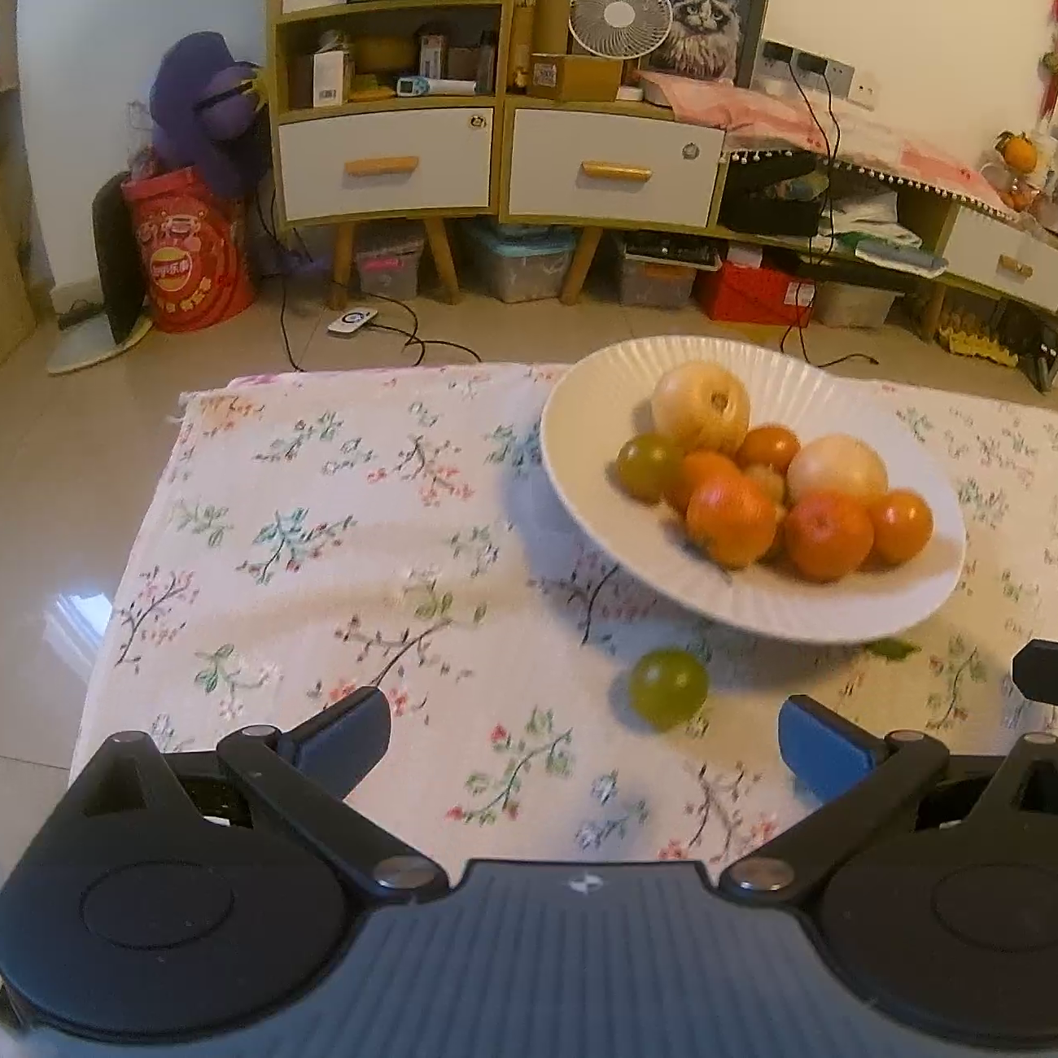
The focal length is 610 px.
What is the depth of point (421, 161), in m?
0.811
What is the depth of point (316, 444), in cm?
29.6
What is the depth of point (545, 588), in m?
0.250
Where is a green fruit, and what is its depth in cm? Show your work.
Position in the image: (667, 688)
Edge pixels: (641, 720), (694, 653)
Size in the image = sqrt((694 - 641)^2 + (720 - 653)^2) = 85 px
True size: about 3.0 cm
Distance from the camera = focal length * true size / size in the image = 610 * 3.0 / 85 = 21.5 cm
